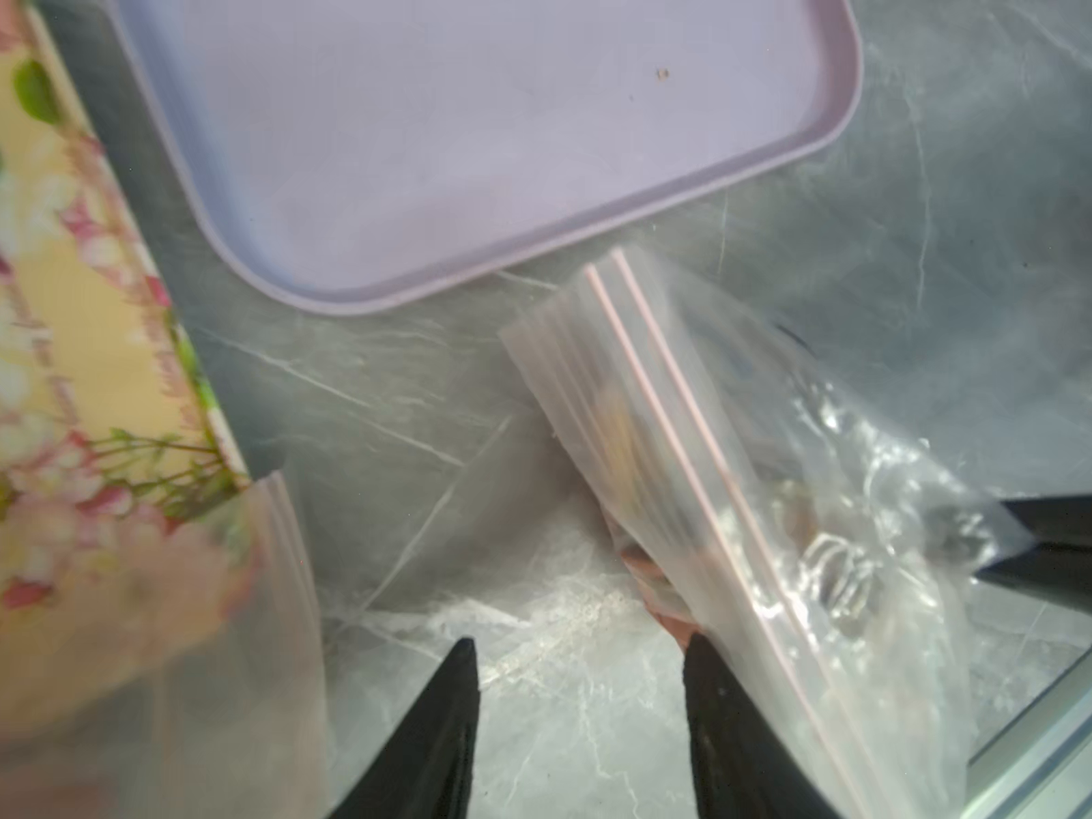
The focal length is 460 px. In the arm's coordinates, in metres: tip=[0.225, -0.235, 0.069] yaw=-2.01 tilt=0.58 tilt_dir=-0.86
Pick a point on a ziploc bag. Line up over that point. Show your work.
Ziploc bag: at (146, 709)
Spot straight below the gripper: (541, 578)
Gap right in the picture ~ -0.103 m
Gap up in the picture ~ -0.023 m
Picture right, in the arm's axes = (cos(yaw), sin(yaw)) = (cos(-2.01), sin(-2.01)) = (-0.425, -0.905)
Picture up, in the arm's axes = (-sin(yaw), cos(yaw)) = (0.905, -0.425)
Move = gap right * picture right + gap up * picture up = -0.103 * (-0.425, -0.905) + (-0.023) * (0.905, -0.425) = (0.023, 0.103) m
Goal = tip + move = (0.225, -0.235) + (0.023, 0.103) = (0.248, -0.132) m
Length of the move = sqrt(0.023**2 + 0.103**2) = 0.106 m
Lined up to begin with (within 0.02 m)? 0.106 >= 0.02, so no
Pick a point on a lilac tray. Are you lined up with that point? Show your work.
Lilac tray: at (401, 143)
Spot straight below the gripper: (541, 578)
Gap right in the picture ~ -0.043 m
Gap up in the picture ~ 0.125 m
Picture right, in the arm's axes = (cos(yaw), sin(yaw)) = (cos(-2.01), sin(-2.01)) = (-0.425, -0.905)
Picture up, in the arm's axes = (-sin(yaw), cos(yaw)) = (0.905, -0.425)
Move = gap right * picture right + gap up * picture up = -0.043 * (-0.425, -0.905) + 0.125 * (0.905, -0.425) = (0.131, -0.014) m
Goal = tip + move = (0.225, -0.235) + (0.131, -0.014) = (0.356, -0.249) m
Length of the move = sqrt(0.131**2 + (-0.014)**2) = 0.132 m
Lined up (within 0.02 m)? 0.132 >= 0.02, so no
